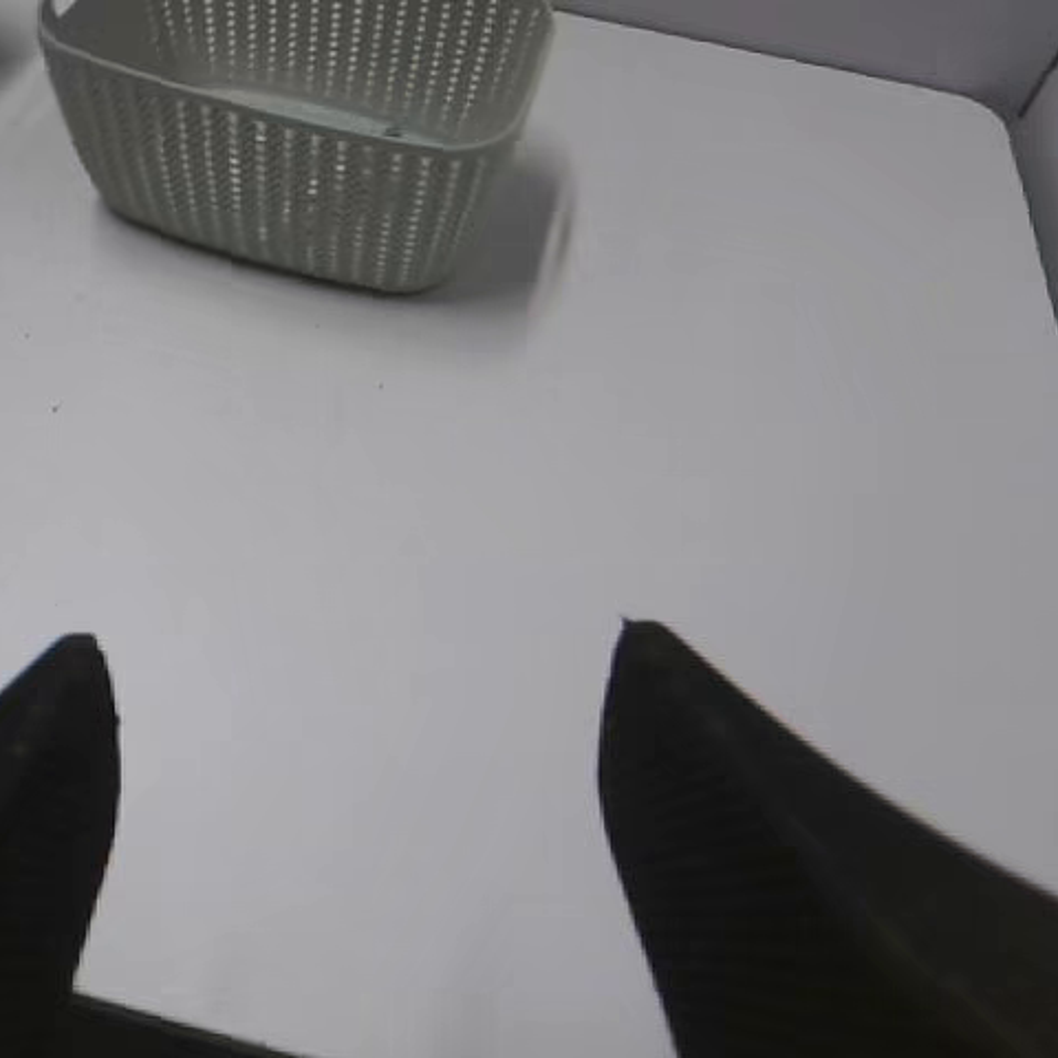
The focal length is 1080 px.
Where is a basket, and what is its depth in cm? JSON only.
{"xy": [316, 137], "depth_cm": 41.3}
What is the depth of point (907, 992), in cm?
6.1
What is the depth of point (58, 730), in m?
0.098
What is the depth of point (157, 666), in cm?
36.6
